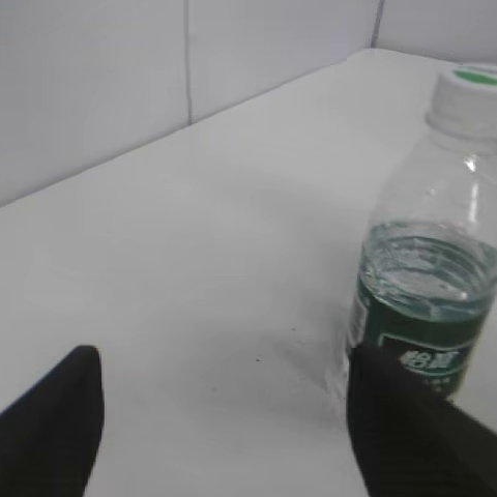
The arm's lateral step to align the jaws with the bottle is 0.09 m to the right.
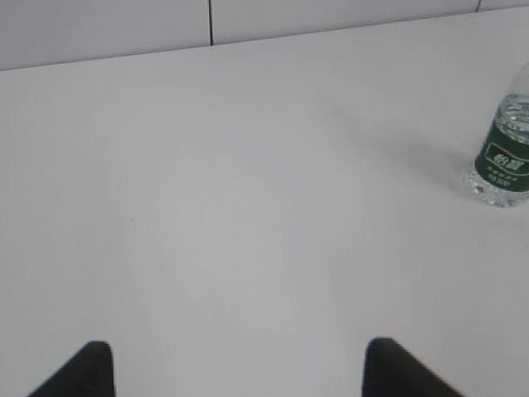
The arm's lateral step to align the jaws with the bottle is 0.24 m to the right.
